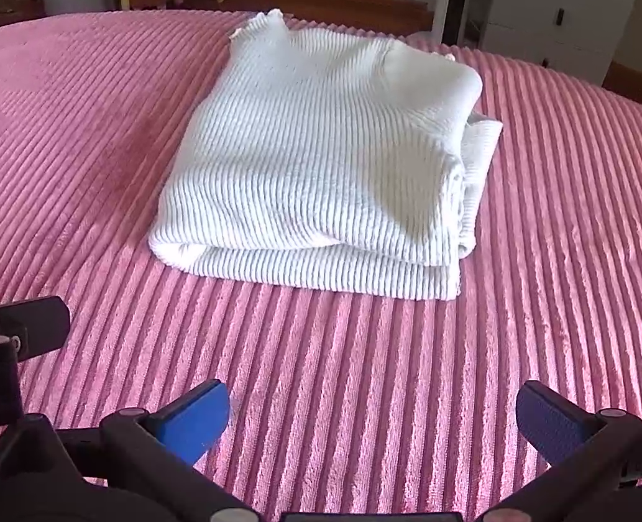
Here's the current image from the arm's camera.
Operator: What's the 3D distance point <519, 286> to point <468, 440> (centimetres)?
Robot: I get 11.0 cm.
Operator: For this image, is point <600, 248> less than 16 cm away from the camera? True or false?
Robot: false
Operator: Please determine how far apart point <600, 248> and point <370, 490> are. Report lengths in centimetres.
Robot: Around 24.1 cm, point to point.
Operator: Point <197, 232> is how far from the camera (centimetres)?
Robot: Somewhere near 26.3 cm.
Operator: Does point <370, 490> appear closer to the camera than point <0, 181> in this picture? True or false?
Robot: true
